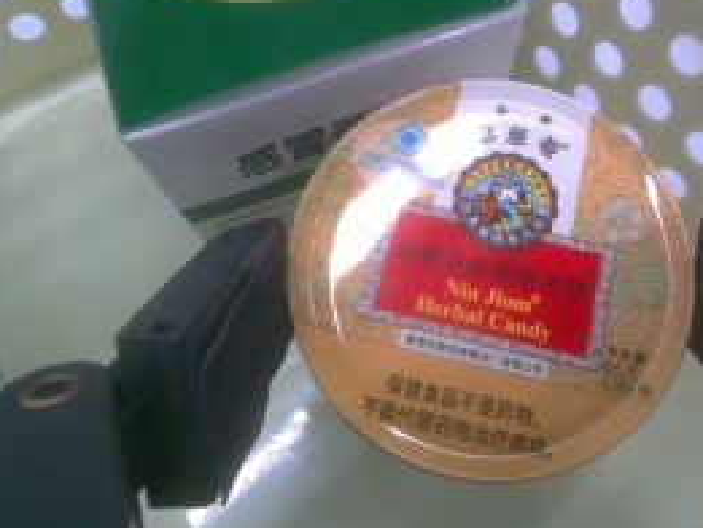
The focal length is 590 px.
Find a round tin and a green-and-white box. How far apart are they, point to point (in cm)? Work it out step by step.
Round tin: at (491, 270), depth: about 8.6 cm
Green-and-white box: at (292, 6), depth: about 10.5 cm
Gap in the image plane: about 5.7 cm
Depth gap = 10.5 - 8.6 = 1.9 cm
Total distance = sqrt(gap in the image plane^2 + depth gap^2) = sqrt(5.7^2 + 1.9^2) = 6.0 cm
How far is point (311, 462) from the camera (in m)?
0.144
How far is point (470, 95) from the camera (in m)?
0.093
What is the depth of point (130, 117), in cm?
9.5
